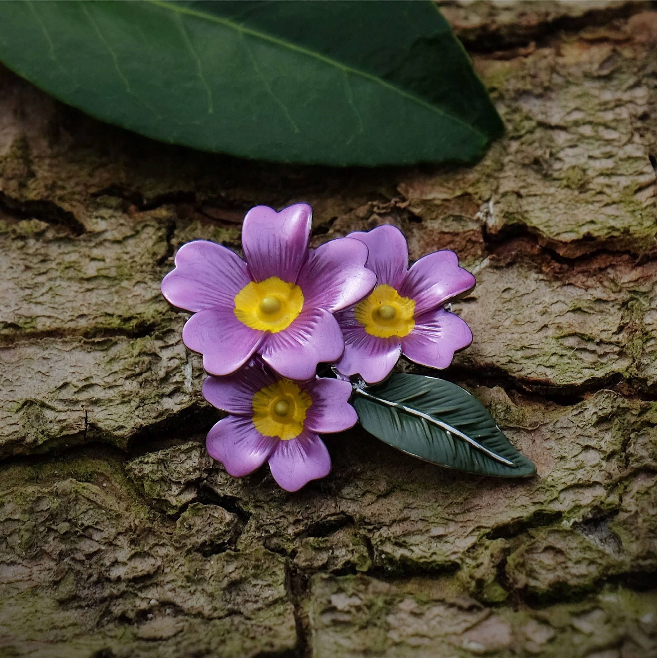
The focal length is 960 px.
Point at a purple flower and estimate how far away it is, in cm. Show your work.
Pixel: (269, 294)
Endpoints: (170, 302), (373, 274)
Size in the image = √((373 − 170)² + (302 − 274)²) = 205 px
Physical size ≈ 2.6 cm
Distance = focal length × physical size / size in the image = 960 × 2.6 / 205 = 12.2 cm
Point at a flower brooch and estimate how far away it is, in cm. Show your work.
Pixel: (336, 329)
Endpoints: (167, 274), (534, 467)
Size in the image = √((534 − 167)² + (467 − 274)²) = 415 px
Physical size ≈ 5.2 cm
Distance = focal length × physical size / size in the image = 960 × 5.2 / 415 = 12.0 cm
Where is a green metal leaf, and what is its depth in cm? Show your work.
Pixel: (438, 426)
Endpoints: (356, 389), (534, 468)
Size in the image = √((534 − 356)² + (468 − 389)²) = 195 px
Physical size ≈ 2.4 cm
Distance = focal length × physical size / size in the image = 960 × 2.4 / 195 = 11.8 cm
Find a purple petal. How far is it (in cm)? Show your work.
Pixel: (205, 277)
Endpoints: (162, 289), (246, 265)
Size in the image = √((246 − 162)² + (289 − 265)²) = 87 px
Physical size ≈ 1.1 cm
Distance = focal length × physical size / size in the image = 960 × 1.1 / 87 = 12.1 cm
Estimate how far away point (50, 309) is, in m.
0.14
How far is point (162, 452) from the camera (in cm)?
12.4
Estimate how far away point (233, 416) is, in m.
0.12
